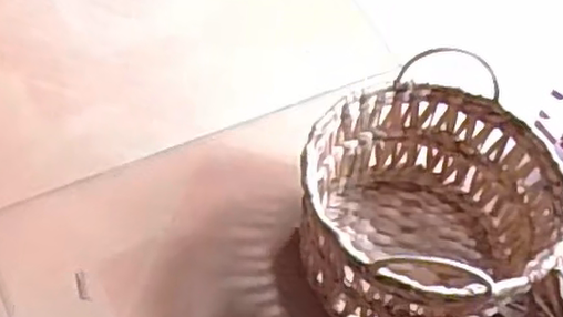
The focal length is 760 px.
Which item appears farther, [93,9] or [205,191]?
[93,9]

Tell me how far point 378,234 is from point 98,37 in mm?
463

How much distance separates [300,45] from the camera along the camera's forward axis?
41.95 inches

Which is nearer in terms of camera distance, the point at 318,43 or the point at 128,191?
the point at 128,191

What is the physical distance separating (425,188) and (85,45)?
488 millimetres

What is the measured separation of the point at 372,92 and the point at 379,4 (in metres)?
0.321

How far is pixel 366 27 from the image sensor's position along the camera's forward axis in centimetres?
108.9

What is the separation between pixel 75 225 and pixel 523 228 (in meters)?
0.504

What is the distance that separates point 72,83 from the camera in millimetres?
985

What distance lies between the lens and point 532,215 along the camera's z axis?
2.694 ft

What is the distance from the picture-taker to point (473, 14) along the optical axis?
1.122 m

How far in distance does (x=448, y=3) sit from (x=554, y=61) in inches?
7.53

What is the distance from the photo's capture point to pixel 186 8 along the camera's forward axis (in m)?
1.070

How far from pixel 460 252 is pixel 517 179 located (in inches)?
4.38

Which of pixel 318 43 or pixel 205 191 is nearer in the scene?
pixel 205 191

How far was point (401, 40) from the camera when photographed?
1.083 metres

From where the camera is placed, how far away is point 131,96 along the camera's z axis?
0.978 metres

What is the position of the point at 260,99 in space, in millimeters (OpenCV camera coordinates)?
(-27, -79, 1010)

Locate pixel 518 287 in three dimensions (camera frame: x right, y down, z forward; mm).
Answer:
(217, 119, 710)

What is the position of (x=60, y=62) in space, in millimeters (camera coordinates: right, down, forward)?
(-296, -128, 1007)

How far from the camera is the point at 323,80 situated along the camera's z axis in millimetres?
1041
